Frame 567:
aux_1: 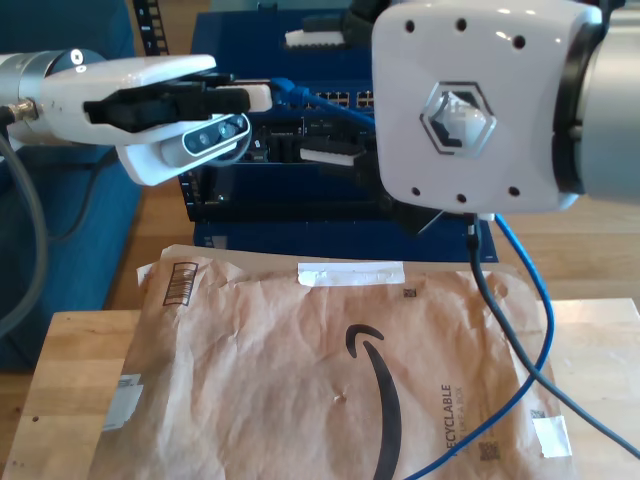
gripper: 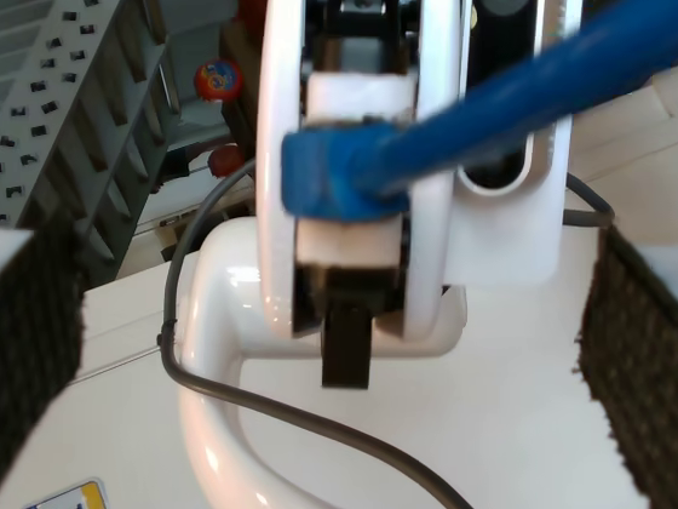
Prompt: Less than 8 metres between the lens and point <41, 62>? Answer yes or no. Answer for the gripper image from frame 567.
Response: Yes.

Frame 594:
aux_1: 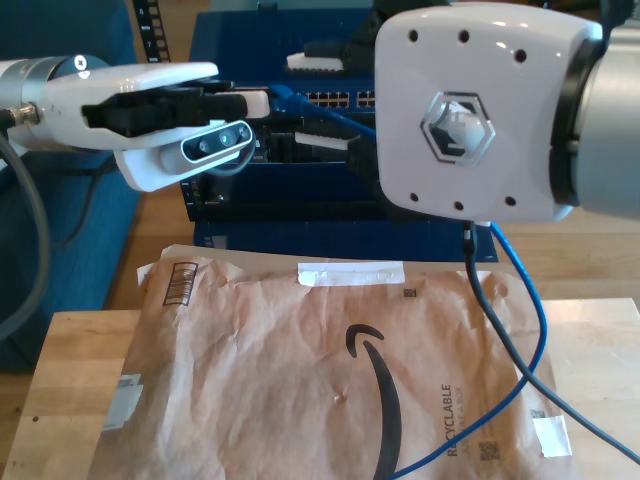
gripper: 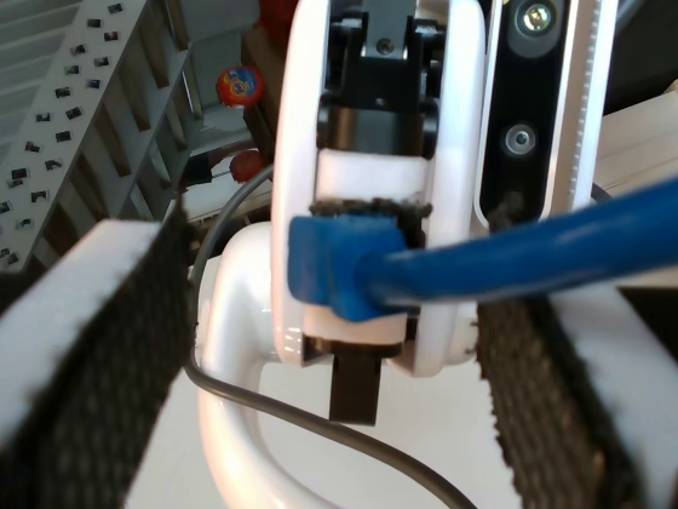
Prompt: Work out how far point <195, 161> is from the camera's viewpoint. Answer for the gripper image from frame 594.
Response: The depth is 5.01 metres.

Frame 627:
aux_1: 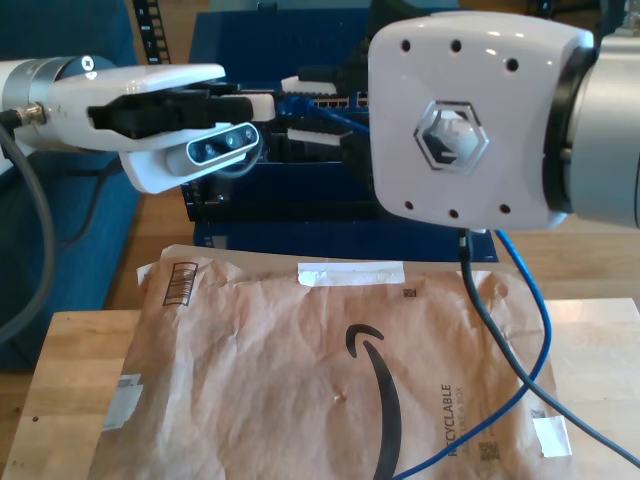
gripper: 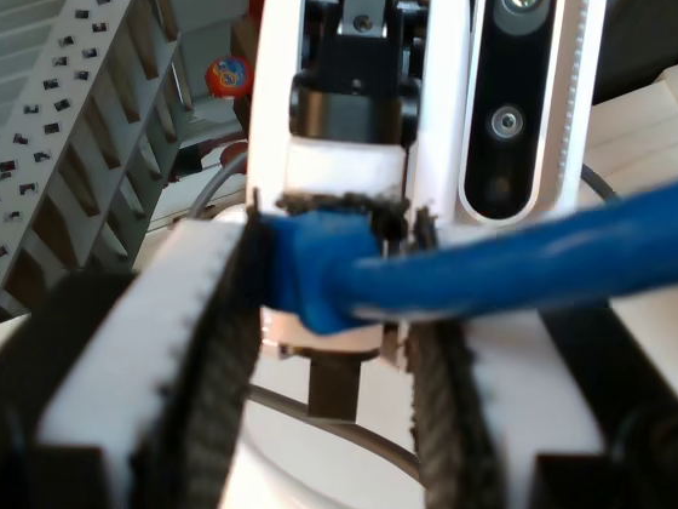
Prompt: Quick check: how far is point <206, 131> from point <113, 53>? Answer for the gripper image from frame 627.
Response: Close to 1.42 metres.

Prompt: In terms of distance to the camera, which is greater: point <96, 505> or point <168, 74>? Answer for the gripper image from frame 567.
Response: Point <168, 74>, it's more distant.

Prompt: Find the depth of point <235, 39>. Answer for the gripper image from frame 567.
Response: Point <235, 39> sits about 3.95 metres away.

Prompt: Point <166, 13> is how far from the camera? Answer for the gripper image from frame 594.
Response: Roughly 3.79 metres.

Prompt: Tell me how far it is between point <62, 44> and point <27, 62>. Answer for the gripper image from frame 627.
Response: I get 0.19 metres.

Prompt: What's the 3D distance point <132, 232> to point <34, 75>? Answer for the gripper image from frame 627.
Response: Around 1.40 metres, point to point.

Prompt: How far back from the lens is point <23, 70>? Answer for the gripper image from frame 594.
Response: The camera is 3.46 metres from point <23, 70>.

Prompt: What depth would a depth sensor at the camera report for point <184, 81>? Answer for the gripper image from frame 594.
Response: About 4.34 metres from the camera.

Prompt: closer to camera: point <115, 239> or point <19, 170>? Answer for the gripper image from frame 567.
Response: Point <19, 170> is nearer.

